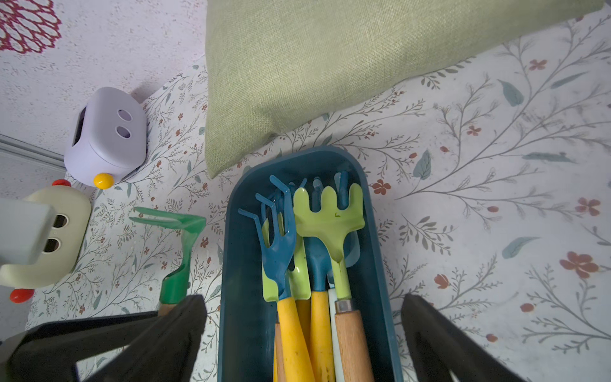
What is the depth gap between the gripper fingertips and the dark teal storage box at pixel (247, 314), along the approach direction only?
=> Around 9.0 centimeters
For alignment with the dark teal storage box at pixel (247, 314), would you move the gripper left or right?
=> Left
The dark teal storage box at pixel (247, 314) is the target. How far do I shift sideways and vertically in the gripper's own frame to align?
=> 6.4 centimeters to the left / 13.7 centimeters down
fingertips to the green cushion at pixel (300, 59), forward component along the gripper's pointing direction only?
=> Around 18.1 centimeters
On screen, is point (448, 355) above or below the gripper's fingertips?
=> Below
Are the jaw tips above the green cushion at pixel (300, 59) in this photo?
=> No
